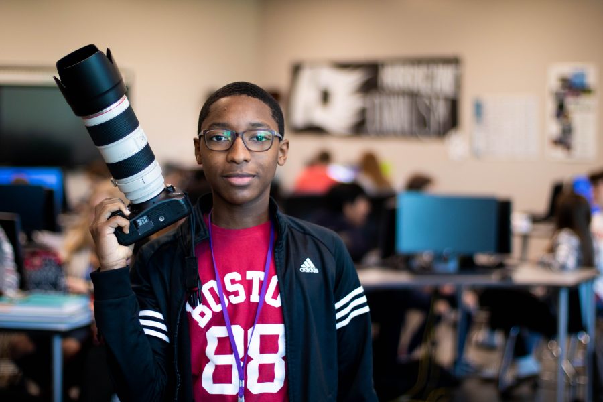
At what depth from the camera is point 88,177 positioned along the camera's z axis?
223 inches

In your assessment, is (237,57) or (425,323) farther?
(237,57)

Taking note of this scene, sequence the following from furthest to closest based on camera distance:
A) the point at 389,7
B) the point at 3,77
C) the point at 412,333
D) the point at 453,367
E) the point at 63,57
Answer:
the point at 389,7 > the point at 412,333 > the point at 453,367 > the point at 3,77 > the point at 63,57

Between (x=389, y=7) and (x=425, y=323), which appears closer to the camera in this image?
(x=425, y=323)

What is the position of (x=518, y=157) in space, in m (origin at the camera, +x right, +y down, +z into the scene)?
(2.33, -0.46, 7.34)

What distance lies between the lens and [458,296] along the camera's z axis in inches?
177

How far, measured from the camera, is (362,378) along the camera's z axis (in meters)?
1.41

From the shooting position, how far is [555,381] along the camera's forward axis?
448 cm

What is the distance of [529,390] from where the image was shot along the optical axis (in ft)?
14.0

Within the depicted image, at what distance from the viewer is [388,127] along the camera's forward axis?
784 centimetres

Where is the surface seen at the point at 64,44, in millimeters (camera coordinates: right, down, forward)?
(-1620, -1070, 4676)

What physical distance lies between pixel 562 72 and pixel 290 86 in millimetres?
3036

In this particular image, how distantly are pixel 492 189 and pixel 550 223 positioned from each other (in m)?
1.16

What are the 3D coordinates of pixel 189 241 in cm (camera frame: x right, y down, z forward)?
(-22, 8, 137)

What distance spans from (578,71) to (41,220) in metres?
5.68

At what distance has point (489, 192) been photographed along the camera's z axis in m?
7.47

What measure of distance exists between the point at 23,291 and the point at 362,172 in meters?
4.66

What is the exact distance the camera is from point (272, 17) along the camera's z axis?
8312 millimetres

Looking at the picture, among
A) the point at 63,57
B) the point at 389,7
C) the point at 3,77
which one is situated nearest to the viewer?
the point at 63,57

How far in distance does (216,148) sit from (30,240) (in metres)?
2.72

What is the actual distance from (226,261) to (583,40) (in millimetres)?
6707

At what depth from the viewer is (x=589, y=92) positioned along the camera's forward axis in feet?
23.1

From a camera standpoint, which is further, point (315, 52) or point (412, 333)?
point (315, 52)
